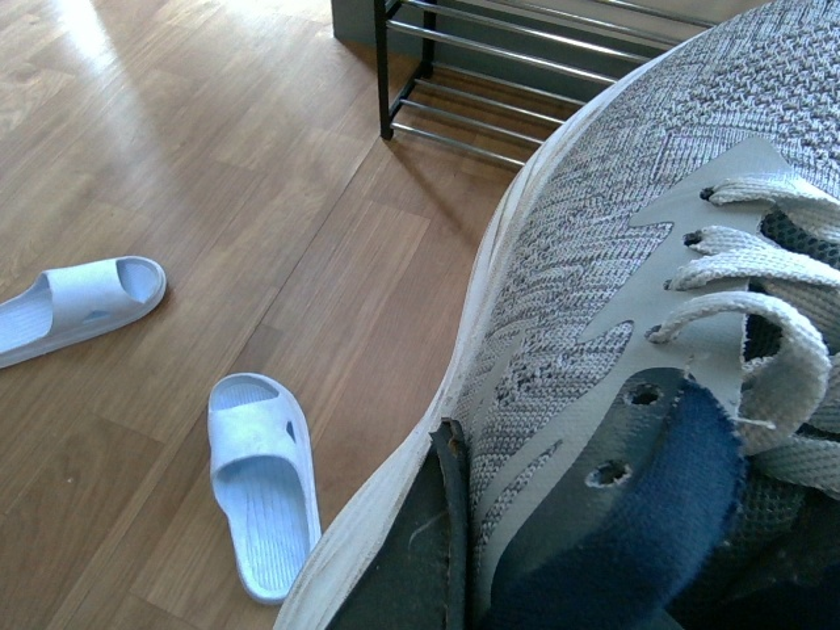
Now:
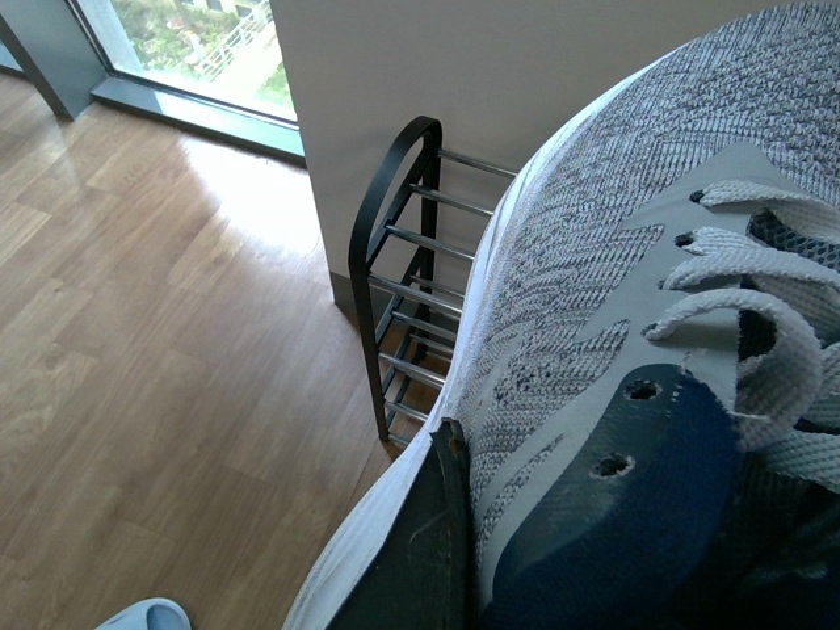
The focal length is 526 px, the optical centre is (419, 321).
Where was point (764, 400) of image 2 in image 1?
on the gripper
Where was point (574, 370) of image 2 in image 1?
moved
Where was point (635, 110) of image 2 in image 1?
moved
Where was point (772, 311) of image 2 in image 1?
moved
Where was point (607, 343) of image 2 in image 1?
moved
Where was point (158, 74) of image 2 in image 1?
hidden
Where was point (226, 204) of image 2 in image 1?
hidden
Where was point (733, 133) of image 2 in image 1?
moved
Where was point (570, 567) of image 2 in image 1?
on the gripper
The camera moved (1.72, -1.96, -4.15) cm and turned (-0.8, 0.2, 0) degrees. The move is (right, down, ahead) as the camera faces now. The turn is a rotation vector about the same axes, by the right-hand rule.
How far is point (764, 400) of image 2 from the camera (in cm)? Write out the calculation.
Match in image 1: it moves with the camera, so can't triangulate
Depth ≈ 8.0 cm
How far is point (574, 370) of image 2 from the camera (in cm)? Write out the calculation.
Match in image 1: it moved, so can't triangulate
Depth ≈ 8.7 cm
